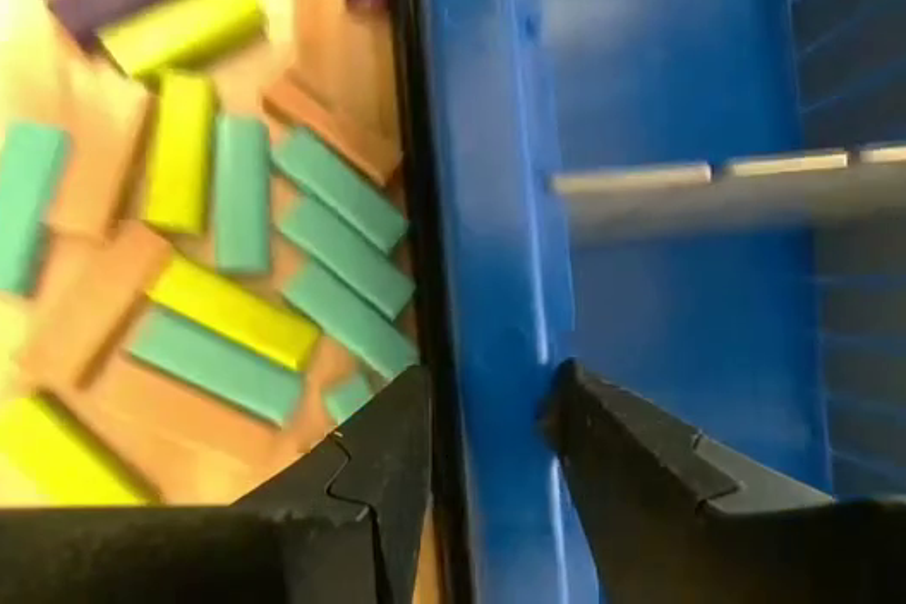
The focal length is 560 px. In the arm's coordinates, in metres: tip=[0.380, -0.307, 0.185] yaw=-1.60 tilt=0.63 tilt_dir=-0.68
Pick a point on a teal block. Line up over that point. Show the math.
Teal block: at (4, 254)
Spot straight below the gripper: (500, 389)
Error right in the picture ~ -0.135 m
Error up in the picture ~ 0.051 m
Picture right, in the arm's axes = (cos(yaw), sin(yaw)) = (cos(-1.60), sin(-1.60)) = (-0.029, -1.000)
Picture up, in the arm's axes = (-sin(yaw), cos(yaw)) = (1.000, -0.029)
Move = error right * picture right + error up * picture up = -0.135 * (-0.029, -1.000) + 0.051 * (1.000, -0.029) = (0.055, 0.134) m
Target = tip + move = (0.380, -0.307) + (0.055, 0.134) = (0.435, -0.173) m
Length of the move = sqrt(0.055**2 + 0.134**2) = 0.145 m
Already lined up (within 0.02 m)? 0.145 >= 0.02, so no
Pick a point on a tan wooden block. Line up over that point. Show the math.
Tan wooden block: at (373, 155)
Spot straight below the gripper: (500, 389)
Error right in the picture ~ 0.025 m (measured parallel to the ground, though from here the point appears left of the landing spot)
Error up in the picture ~ 0.117 m
Picture right, in the arm's axes = (cos(yaw), sin(yaw)) = (cos(-1.60), sin(-1.60)) = (-0.029, -1.000)
Picture up, in the arm's axes = (-sin(yaw), cos(yaw)) = (1.000, -0.029)
Move = error right * picture right + error up * picture up = 0.025 * (-0.029, -1.000) + 0.117 * (1.000, -0.029) = (0.116, -0.028) m
Target = tip + move = (0.380, -0.307) + (0.116, -0.028) = (0.496, -0.335) m
Length of the move = sqrt(0.116**2 + (-0.028)**2) = 0.119 m
Already lined up (within 0.02 m)? 0.119 >= 0.02, so no
